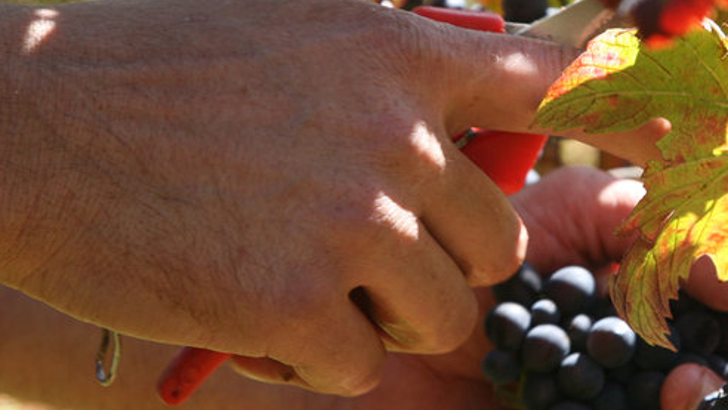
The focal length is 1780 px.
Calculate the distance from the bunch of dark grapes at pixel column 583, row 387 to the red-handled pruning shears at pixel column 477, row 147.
roughly 8.5 centimeters
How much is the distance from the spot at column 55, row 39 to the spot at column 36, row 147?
Around 3.5 centimeters.
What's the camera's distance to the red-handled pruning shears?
Roughly 56.6 centimeters from the viewpoint.
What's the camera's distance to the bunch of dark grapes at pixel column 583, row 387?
57.9 centimeters or so.
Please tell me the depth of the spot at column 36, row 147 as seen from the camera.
52.8 centimeters or so.
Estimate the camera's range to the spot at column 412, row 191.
I'd estimate 52.6 centimeters.
